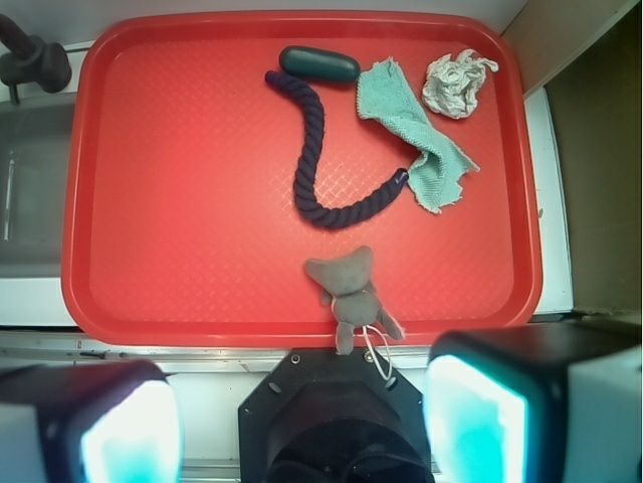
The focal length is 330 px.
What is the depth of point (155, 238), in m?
0.275
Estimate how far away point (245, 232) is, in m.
0.277
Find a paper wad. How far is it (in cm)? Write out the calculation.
Pixel: (458, 84)
Edge pixels: (428, 65), (477, 94)
Apparent size = sqrt((477 - 428)**2 + (94 - 65)**2) = 57 px
True size ~ 5.1 cm
Depth = focal length * true size / apparent size = 330 * 5.1 / 57 = 29.5 cm
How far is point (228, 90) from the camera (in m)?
0.290
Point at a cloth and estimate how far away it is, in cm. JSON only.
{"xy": [415, 131], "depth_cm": 26.4}
